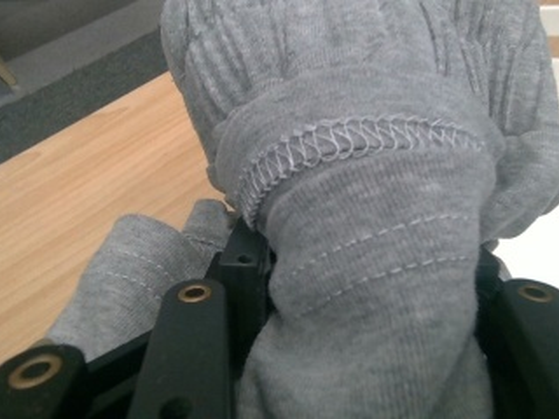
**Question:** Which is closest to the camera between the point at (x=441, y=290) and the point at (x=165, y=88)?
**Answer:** The point at (x=441, y=290).

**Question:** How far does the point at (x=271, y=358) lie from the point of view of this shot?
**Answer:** Around 7.0 centimetres.

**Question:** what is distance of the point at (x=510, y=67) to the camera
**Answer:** Around 9.1 centimetres.

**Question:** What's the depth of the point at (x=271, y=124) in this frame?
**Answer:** Around 7.6 centimetres.

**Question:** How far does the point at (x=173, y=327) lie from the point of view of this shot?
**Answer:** Around 6.5 centimetres.

